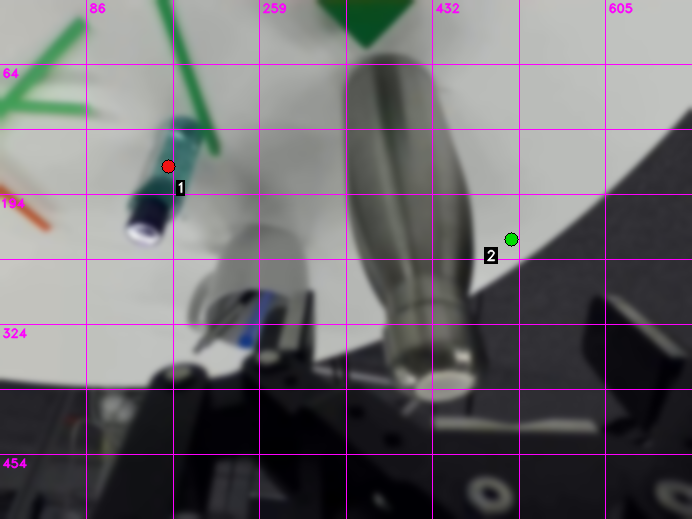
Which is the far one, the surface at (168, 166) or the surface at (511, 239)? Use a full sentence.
Comparing the surface at (168, 166) with the surface at (511, 239), the object at greater depth is the surface at (511, 239).
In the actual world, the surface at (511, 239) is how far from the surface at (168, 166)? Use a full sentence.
The actual distance between the surface at (511, 239) and the surface at (168, 166) is close to 0.333 meters.
